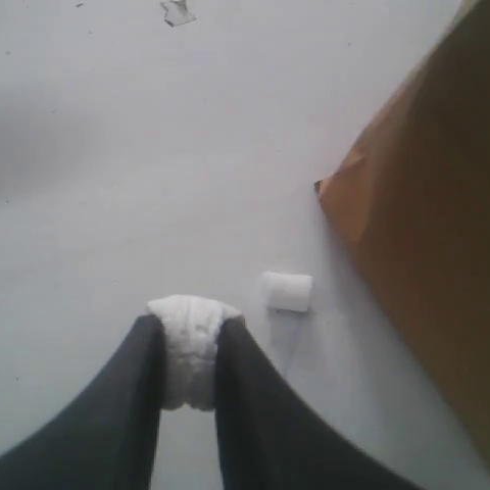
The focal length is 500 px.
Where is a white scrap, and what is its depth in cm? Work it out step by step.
Pixel: (191, 315)
Edge pixels: (191, 406), (194, 296)
Size in pixels = sqrt((194 - 191)^2 + (406 - 296)^2) = 110 px
True size ≈ 2.6 cm
Distance from the camera = focal length * true size / size in pixels = 500 * 2.6 / 110 = 11.8 cm
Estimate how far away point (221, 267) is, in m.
0.315
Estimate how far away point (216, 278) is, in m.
0.313
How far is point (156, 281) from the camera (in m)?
0.310
